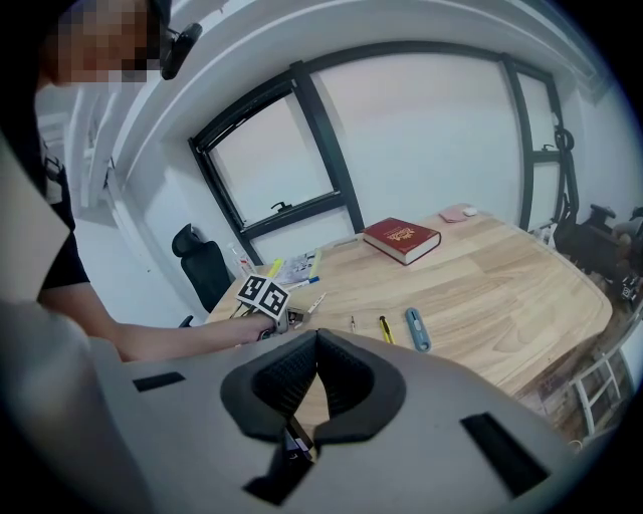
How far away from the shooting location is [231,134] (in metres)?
0.834

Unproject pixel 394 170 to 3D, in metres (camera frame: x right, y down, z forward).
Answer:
(0.495, -0.543, 0.855)

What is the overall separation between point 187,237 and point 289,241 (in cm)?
75.3

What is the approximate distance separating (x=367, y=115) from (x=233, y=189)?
1.092 m

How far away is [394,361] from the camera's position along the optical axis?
60 millimetres

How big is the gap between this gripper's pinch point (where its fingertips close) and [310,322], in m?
0.330

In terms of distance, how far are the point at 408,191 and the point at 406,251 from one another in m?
0.727

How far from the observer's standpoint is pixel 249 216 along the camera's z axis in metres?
1.170

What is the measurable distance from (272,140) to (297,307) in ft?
3.416

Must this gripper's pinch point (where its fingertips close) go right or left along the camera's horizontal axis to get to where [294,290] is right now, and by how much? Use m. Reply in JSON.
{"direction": "left", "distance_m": 0.083}

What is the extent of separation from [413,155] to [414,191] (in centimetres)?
24.2

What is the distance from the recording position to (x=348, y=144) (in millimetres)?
823

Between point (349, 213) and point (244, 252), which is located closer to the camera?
point (349, 213)

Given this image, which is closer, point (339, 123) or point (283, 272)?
point (283, 272)

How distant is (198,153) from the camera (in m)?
0.857

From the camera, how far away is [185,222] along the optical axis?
86.5 centimetres

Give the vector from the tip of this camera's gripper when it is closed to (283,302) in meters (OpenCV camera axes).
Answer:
(-0.065, 0.050, 0.194)

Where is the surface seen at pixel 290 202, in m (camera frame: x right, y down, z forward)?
(-0.203, -0.376, 1.074)

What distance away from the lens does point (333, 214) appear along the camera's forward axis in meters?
1.072

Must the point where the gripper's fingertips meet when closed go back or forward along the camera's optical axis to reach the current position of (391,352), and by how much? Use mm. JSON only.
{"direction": "back", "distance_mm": 38}

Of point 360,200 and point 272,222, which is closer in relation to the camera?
point 360,200

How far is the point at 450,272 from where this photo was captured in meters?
0.341

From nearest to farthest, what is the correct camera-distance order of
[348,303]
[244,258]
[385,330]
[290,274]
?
[385,330] → [348,303] → [290,274] → [244,258]

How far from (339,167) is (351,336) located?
3.093 ft

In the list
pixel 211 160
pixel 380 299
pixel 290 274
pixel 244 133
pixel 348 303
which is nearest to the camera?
pixel 380 299

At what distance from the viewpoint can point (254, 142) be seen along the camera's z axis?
867mm

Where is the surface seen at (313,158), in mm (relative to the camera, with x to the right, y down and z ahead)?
(-29, -626, 898)
